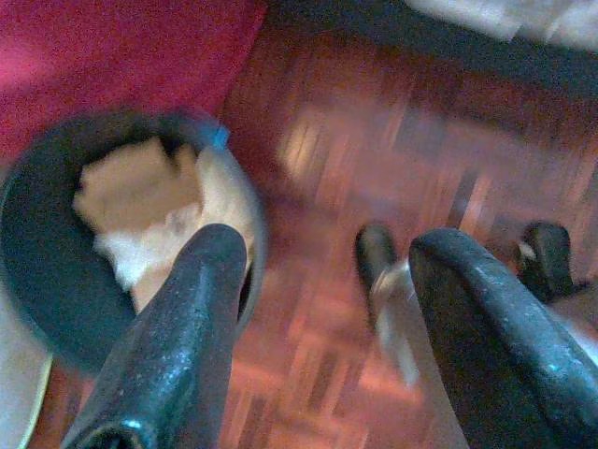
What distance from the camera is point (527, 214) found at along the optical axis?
61.7 cm

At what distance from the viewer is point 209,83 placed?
20.93 inches

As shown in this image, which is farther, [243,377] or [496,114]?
[243,377]

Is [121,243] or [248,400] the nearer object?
[121,243]

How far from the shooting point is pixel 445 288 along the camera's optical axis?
82 mm

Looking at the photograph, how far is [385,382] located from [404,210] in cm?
30.6

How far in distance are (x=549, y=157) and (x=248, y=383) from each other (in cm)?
64.5

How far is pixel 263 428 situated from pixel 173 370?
2.458 feet

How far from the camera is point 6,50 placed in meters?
0.28

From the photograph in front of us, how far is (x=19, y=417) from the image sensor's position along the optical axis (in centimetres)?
65.5

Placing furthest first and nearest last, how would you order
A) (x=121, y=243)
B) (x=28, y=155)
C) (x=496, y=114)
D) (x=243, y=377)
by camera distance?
(x=243, y=377) > (x=496, y=114) > (x=121, y=243) > (x=28, y=155)

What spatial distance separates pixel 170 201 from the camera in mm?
462

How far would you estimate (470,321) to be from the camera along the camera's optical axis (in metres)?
0.07

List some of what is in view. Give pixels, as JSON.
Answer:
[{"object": "dark round bin", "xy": [55, 253]}]

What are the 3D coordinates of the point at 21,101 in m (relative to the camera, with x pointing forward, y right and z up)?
(0.319, -0.239, 0.105)

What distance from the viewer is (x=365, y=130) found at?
614 mm

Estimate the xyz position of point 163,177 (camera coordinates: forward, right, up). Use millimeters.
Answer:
(456, -167, 57)

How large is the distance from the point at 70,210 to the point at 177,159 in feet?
0.48
